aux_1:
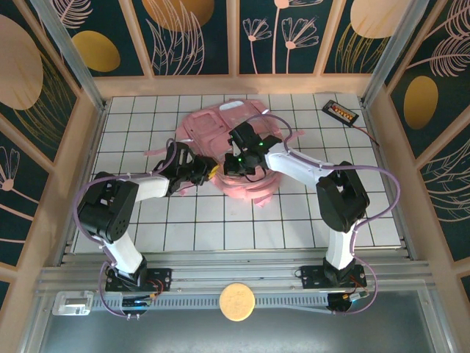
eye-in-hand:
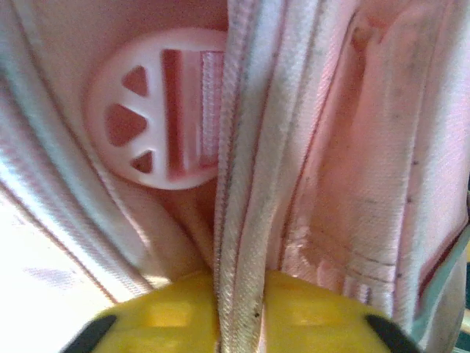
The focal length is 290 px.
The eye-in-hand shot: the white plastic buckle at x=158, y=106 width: 3.3 cm
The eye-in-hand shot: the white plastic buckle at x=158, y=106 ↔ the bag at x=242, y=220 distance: 3.7 cm
